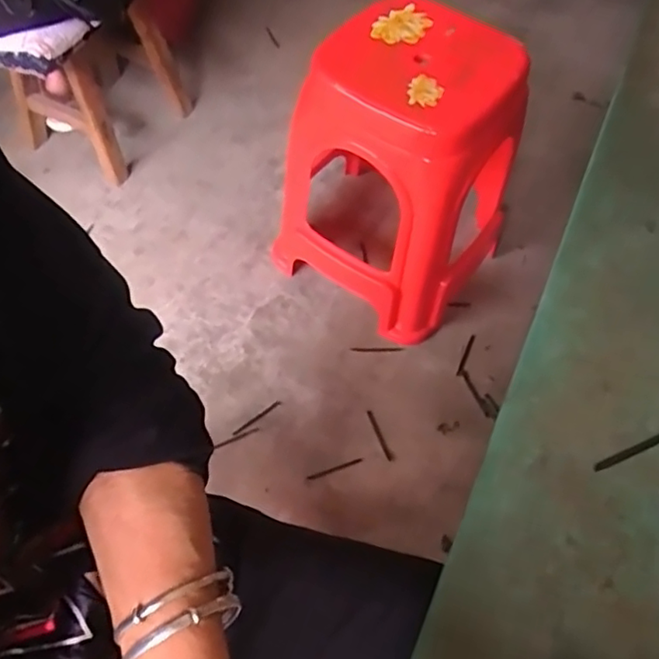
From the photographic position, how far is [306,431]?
110.7 centimetres

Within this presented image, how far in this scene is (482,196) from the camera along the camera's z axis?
124.8cm

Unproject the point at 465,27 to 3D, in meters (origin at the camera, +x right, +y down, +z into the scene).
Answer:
(0.208, -0.463, 0.919)

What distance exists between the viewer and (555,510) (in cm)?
44.9

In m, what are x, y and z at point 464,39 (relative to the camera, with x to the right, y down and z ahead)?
(0.199, -0.428, 0.886)

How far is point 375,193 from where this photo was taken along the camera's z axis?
136.1 cm

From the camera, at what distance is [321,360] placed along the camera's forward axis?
118.5cm

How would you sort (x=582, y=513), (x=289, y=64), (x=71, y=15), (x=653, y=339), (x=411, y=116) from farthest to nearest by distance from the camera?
1. (x=289, y=64)
2. (x=71, y=15)
3. (x=411, y=116)
4. (x=653, y=339)
5. (x=582, y=513)

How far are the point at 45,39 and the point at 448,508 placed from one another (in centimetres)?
109.9

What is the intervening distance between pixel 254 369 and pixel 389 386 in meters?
0.260

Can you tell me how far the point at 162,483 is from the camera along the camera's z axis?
1.010 feet

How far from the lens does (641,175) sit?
0.641 meters

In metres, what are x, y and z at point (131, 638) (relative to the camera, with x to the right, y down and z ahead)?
(-0.091, 0.143, 0.281)

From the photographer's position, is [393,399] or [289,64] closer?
[393,399]

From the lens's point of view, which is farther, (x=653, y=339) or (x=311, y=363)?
(x=311, y=363)

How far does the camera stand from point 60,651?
34.0 cm

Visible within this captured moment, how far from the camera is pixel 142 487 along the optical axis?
30.7 cm

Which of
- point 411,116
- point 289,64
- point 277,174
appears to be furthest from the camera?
point 289,64

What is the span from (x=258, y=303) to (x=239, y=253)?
0.133 metres

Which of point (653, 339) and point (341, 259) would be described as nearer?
point (653, 339)

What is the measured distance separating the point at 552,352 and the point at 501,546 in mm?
175

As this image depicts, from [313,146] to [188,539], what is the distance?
846 millimetres

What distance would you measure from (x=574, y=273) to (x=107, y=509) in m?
0.451
